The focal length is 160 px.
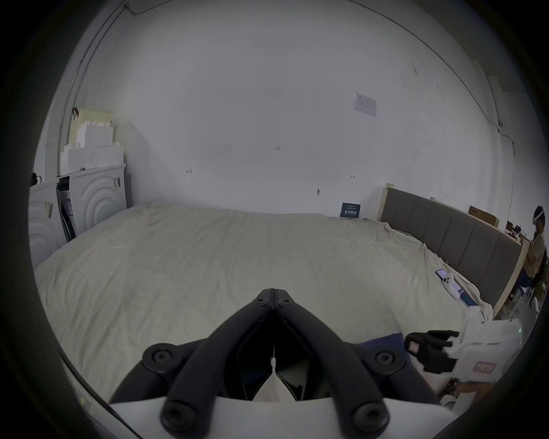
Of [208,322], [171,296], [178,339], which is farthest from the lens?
[171,296]

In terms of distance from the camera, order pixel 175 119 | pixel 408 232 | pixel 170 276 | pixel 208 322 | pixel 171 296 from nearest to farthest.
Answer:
pixel 208 322 < pixel 171 296 < pixel 170 276 < pixel 408 232 < pixel 175 119

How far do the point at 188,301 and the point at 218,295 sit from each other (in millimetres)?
82

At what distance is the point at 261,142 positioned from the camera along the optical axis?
104.8 centimetres

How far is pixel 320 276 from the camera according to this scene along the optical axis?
50.6 cm

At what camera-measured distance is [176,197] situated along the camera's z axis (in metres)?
1.133

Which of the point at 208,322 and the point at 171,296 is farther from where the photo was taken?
the point at 171,296

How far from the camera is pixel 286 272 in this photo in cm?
51.0

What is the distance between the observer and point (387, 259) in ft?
2.011

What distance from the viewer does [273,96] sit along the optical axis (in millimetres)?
934

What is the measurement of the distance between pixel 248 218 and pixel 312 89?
1053 millimetres

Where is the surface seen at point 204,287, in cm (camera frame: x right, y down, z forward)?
(-19.4, 18.8, 39.6)

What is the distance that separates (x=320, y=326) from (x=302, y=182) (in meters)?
1.157

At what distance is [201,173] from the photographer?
42.89 inches

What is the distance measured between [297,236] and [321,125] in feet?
2.750

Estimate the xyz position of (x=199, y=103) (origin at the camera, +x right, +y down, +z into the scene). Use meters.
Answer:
(-0.560, -0.866, 0.906)

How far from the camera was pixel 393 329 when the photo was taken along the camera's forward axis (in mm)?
287

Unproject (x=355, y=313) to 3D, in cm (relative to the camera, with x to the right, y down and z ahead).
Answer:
(22.0, 25.4, 35.7)

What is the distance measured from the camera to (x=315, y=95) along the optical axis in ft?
3.081

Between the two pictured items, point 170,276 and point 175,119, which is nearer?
point 170,276

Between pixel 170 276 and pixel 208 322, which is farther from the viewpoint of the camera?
pixel 170 276

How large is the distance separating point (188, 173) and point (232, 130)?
18.10 inches

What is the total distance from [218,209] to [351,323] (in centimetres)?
110.0
